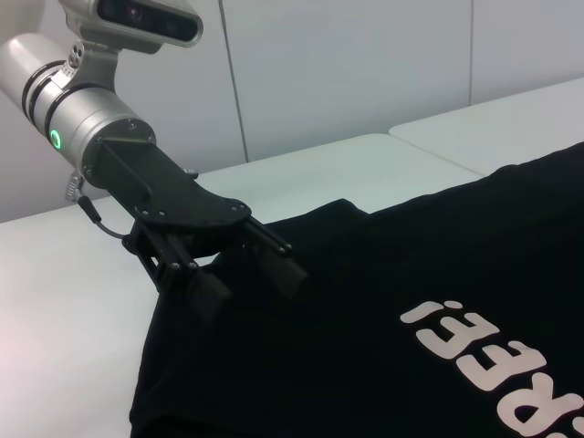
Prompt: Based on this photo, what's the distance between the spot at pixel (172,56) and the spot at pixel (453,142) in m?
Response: They're about 0.404m apart.

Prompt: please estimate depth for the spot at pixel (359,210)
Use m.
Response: Close to 0.593m.

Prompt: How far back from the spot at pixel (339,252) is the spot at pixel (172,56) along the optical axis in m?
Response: About 0.238m.

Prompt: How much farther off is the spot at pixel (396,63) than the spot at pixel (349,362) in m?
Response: Around 0.492m deeper.

